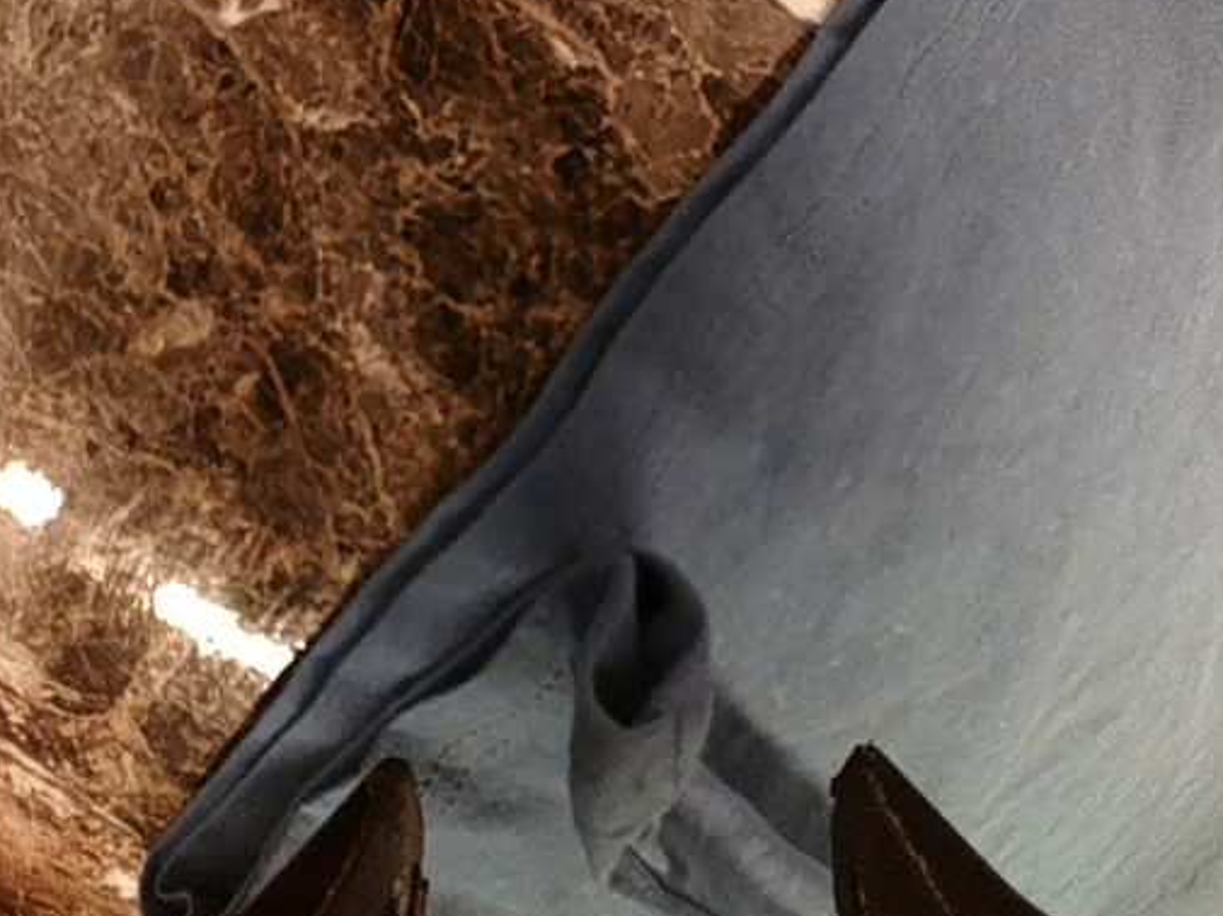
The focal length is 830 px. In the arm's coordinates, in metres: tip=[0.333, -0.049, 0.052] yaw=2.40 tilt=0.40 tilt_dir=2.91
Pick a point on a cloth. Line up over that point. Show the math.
Cloth: at (967, 449)
Spot straight below the gripper: (557, 661)
Gap right in the picture ~ 0.080 m
Gap up in the picture ~ 0.022 m
Picture right, in the arm's axes = (cos(yaw), sin(yaw)) = (cos(2.40), sin(2.40)) = (-0.737, 0.675)
Picture up, in the arm's axes = (-sin(yaw), cos(yaw)) = (-0.675, -0.737)
Move = gap right * picture right + gap up * picture up = 0.080 * (-0.737, 0.675) + 0.022 * (-0.675, -0.737) = (-0.074, 0.038) m
Target = tip + move = (0.333, -0.049) + (-0.074, 0.038) = (0.259, -0.011) m
Distance to move = sqrt((-0.074)**2 + 0.038**2) = 0.083 m
Lined up to begin with (within 0.02 m)? 0.083 >= 0.02, so no
